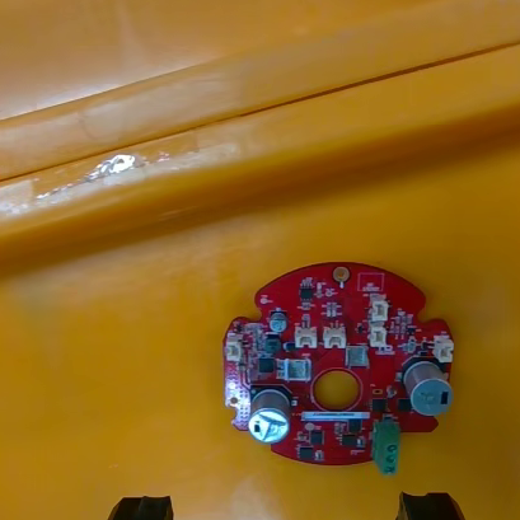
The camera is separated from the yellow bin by 210 mm.
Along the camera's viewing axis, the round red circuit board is 199 mm out.
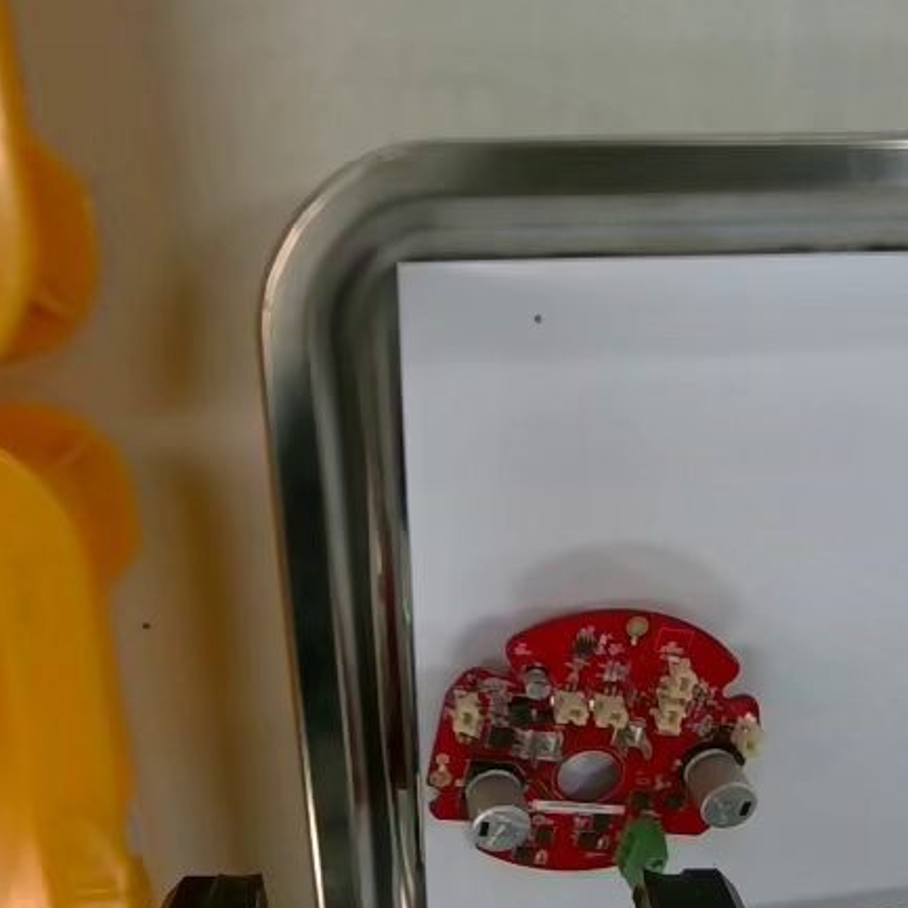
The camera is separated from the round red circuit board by 228 mm.
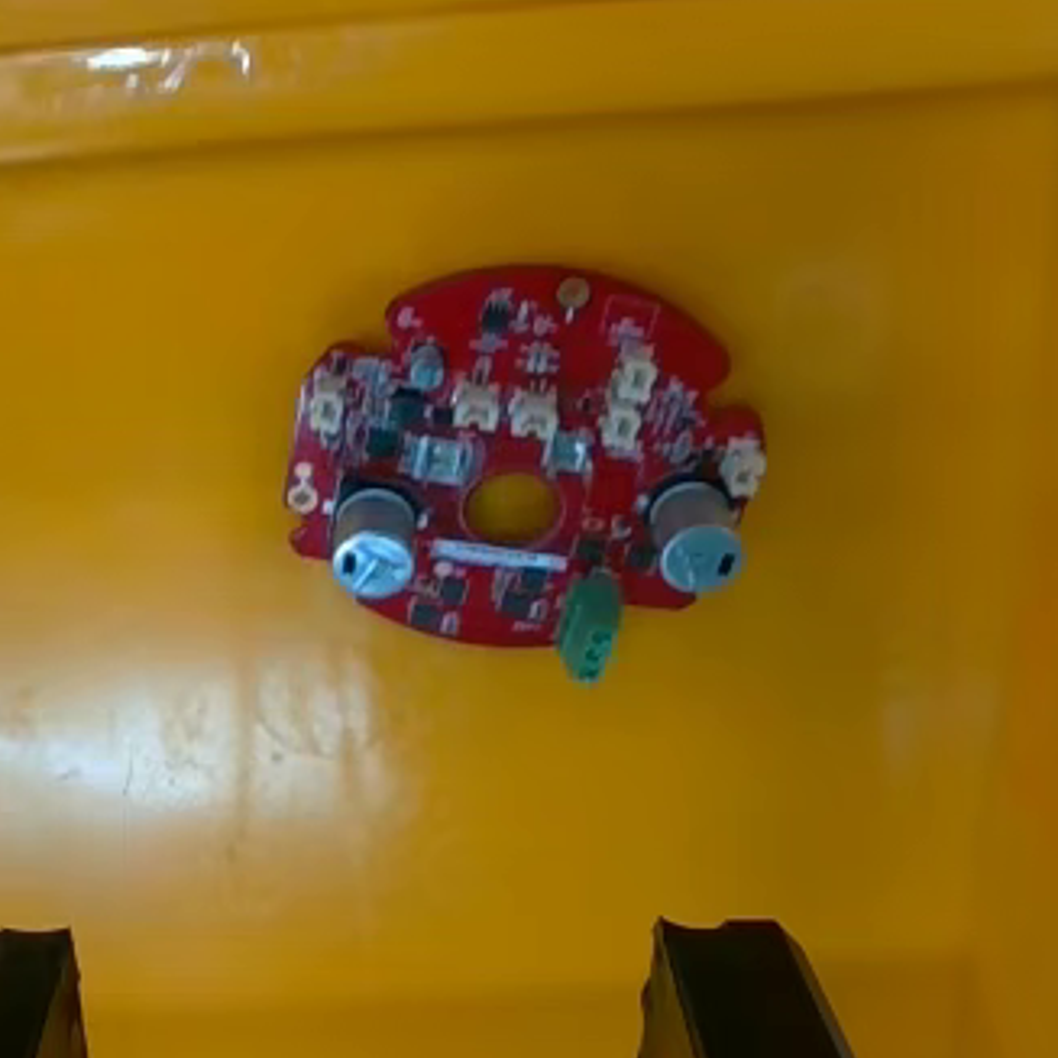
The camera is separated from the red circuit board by 248 mm.
